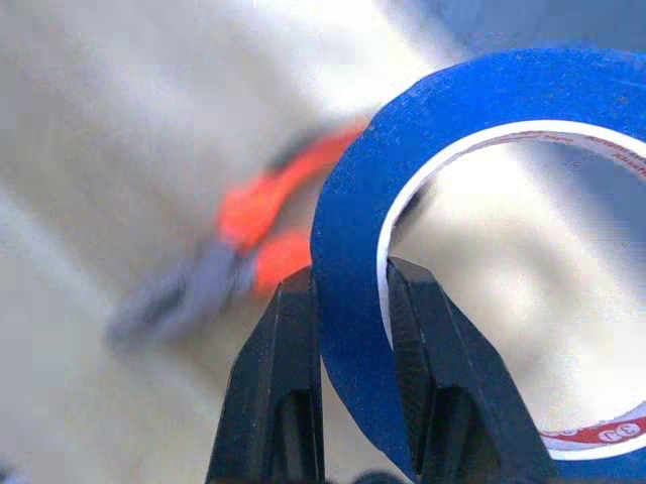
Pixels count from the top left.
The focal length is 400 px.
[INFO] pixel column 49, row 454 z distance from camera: 13.1 cm
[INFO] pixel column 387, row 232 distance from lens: 9.6 cm
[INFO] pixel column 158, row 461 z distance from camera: 14.3 cm
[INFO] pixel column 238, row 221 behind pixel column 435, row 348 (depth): 9.9 cm
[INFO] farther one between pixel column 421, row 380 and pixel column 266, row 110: pixel column 266, row 110
